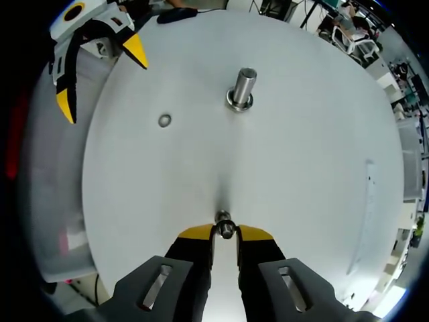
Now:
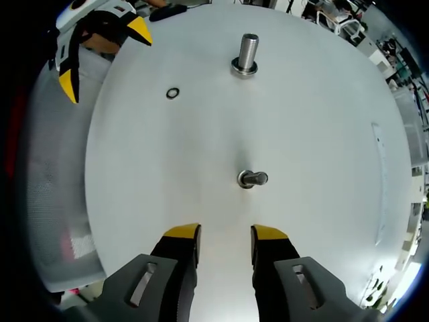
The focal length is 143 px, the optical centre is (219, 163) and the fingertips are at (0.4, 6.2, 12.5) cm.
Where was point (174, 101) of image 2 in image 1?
[165, 130]
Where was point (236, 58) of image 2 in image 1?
[232, 91]
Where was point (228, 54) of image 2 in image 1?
[227, 80]
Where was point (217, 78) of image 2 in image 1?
[211, 109]
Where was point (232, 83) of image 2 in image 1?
[226, 117]
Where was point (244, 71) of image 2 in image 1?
[238, 106]
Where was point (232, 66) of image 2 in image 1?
[227, 99]
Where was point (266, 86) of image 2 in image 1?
[260, 122]
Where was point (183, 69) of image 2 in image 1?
[178, 93]
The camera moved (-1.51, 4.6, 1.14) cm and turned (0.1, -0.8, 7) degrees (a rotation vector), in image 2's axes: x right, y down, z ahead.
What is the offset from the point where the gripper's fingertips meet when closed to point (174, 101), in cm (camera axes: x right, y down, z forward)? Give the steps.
Match in image 1: (165, 130)
Lens distortion: too large to triangulate
Depth ≈ 16.3 cm
Right of the camera ≈ -5.6 cm
Down from the camera ≈ -7.8 cm
From the fingertips = (right, down, depth) − fingertips = (-5.6, -7.8, 16.3) − (0.4, 6.2, 12.5) = (-6.0, -14.0, 3.8) cm
Between the fingers? no
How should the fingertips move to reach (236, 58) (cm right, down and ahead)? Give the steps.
Match in image 1: (232, 91)
Lens distortion: too large to triangulate
Depth ≈ 15.5 cm
Right of the camera ≈ 2.4 cm
Down from the camera ≈ -14.4 cm
From the fingertips = (right, down, depth) − fingertips = (2.4, -14.4, 15.5) − (0.4, 6.2, 12.5) = (2.0, -20.6, 3.0) cm
Between the fingers? no
